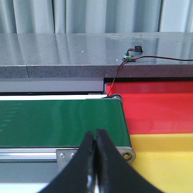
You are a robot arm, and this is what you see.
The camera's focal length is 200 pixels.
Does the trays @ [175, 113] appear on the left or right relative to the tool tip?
right
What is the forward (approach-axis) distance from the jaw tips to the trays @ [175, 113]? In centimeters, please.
Something like 34.9 cm.
